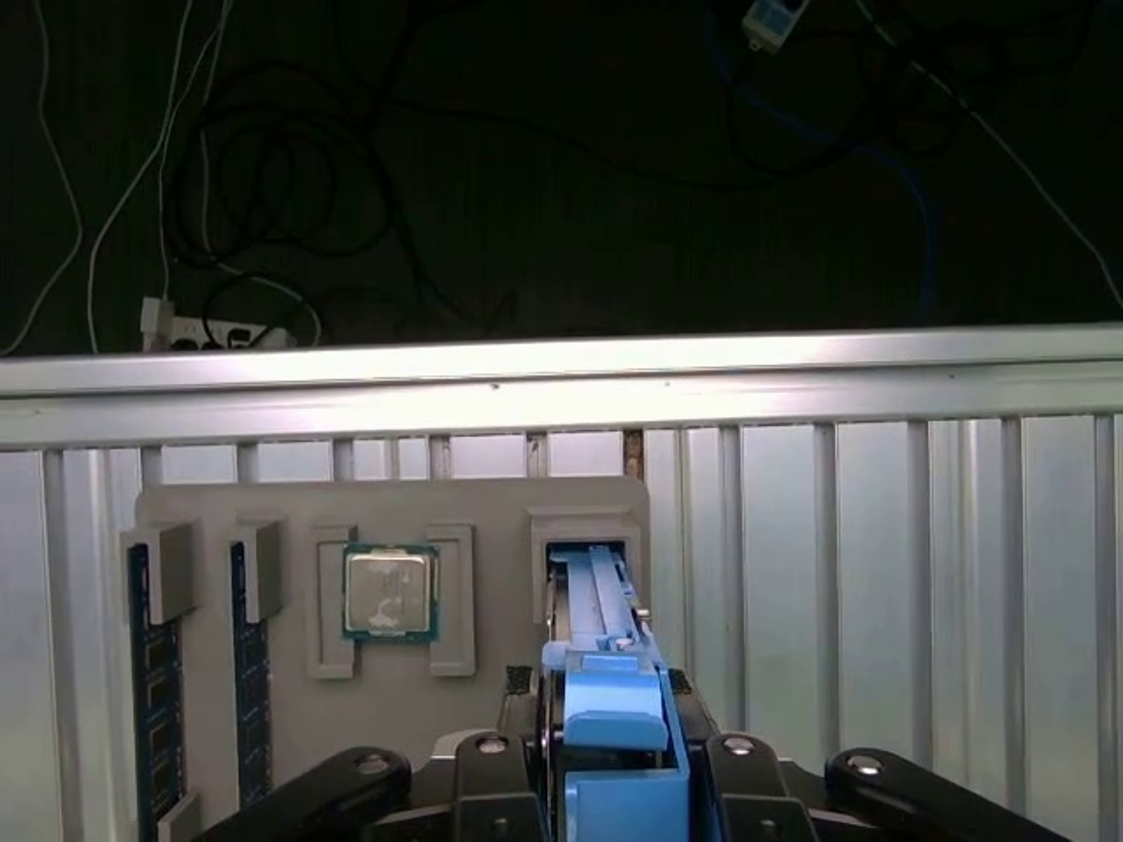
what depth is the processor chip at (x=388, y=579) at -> ~26.7 centimeters
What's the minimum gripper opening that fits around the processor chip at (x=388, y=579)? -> ~3.5 centimeters
